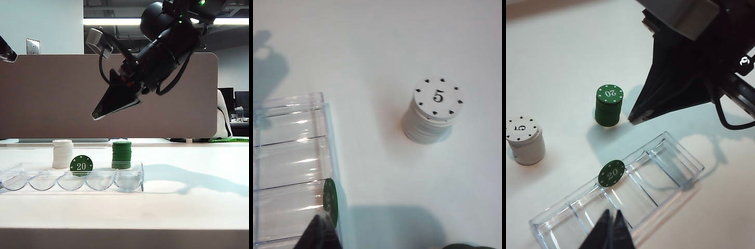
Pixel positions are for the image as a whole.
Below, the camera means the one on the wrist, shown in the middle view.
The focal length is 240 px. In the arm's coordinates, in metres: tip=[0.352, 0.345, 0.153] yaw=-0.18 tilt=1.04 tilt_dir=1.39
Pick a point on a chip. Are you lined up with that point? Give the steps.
Chip: at (331, 202)
Where the gripper would land if it went straight down: (333, 232)
Error right in the picture ≈ -0.001 m
Error up in the picture ≈ 0.018 m
Picture right, in the arm's axes = (cos(yaw), sin(yaw)) = (cos(-0.18), sin(-0.18)) = (0.984, -0.179)
Picture up, in the arm's axes = (-sin(yaw), cos(yaw)) = (0.179, 0.984)
Move = error right × picture right + error up × picture up = -0.001 × (0.984, -0.179) + 0.018 × (0.179, 0.984) = (0.002, 0.018) m
New position = tip + move = (0.352, 0.345) + (0.002, 0.018) = (0.354, 0.363) m
Distance to move = √(0.002² + 0.018²) = 0.018 m
Lined up (within 0.02 m)? 0.018 < 0.02, so yes
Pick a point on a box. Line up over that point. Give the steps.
Box: at (284, 140)
Where the gripper would land if it went straight down: (333, 232)
Error right in the picture ≈ -0.052 m
Error up in the picture ≈ 0.081 m
Picture right, in the arm's axes = (cos(yaw), sin(yaw)) = (cos(-0.18), sin(-0.18)) = (0.984, -0.179)
Picture up, in the arm's axes = (-sin(yaw), cos(yaw)) = (0.179, 0.984)
Move = error right × picture right + error up × picture up = -0.052 × (0.984, -0.179) + 0.081 × (0.179, 0.984) = (-0.037, 0.089) m
New position = tip + move = (0.352, 0.345) + (-0.037, 0.089) = (0.315, 0.434) m
Distance to move = √((-0.037)² + 0.089²) = 0.096 m
Lined up before the move (within 0.02 m)? 0.096 ≥ 0.02, so no
